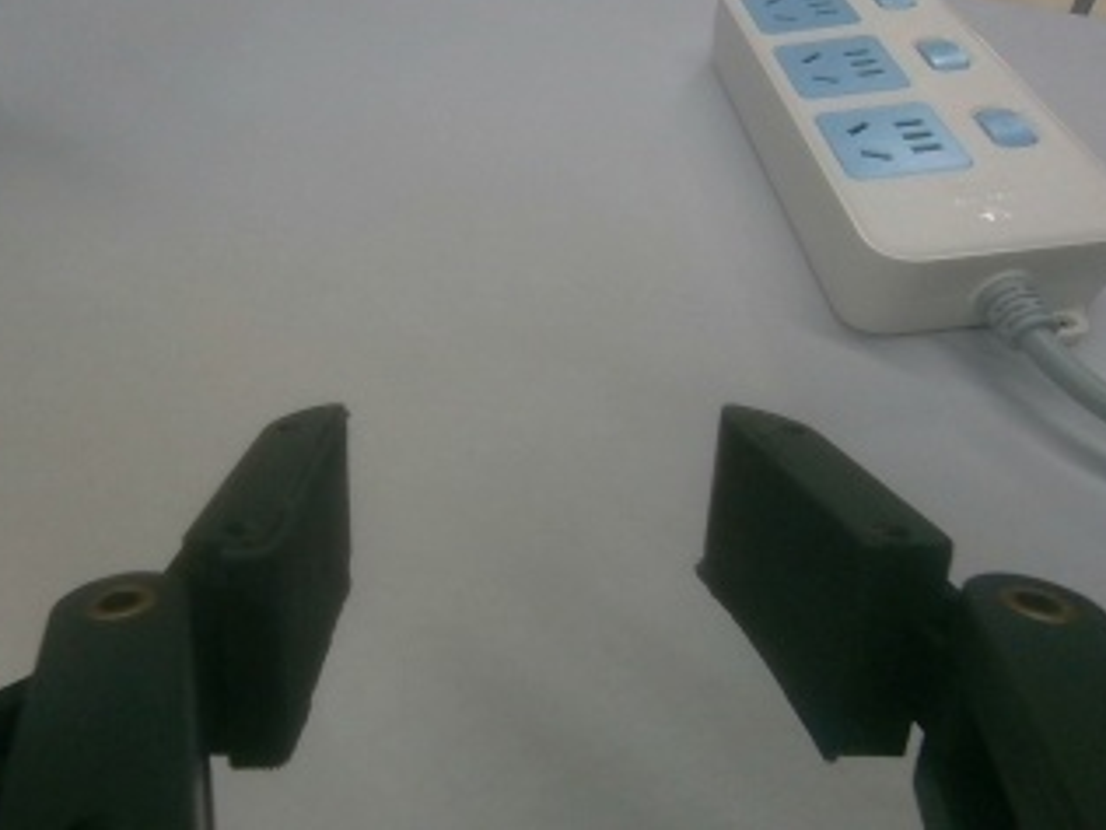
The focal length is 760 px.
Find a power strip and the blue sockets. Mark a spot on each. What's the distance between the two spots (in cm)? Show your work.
Power strip: at (918, 148), depth ≈ 21.3 cm
Blue sockets: at (859, 68), depth ≈ 24.1 cm
Gap in the image plane ≈ 3.6 cm
Depth gap = 24.1 - 21.3 = 2.8 cm
Total distance = sqrt(gap in the image plane^2 + depth gap^2) = sqrt(3.6^2 + 2.8^2) = 4.6 cm
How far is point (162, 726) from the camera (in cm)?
5.4
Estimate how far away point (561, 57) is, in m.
0.322
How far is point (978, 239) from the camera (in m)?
0.190
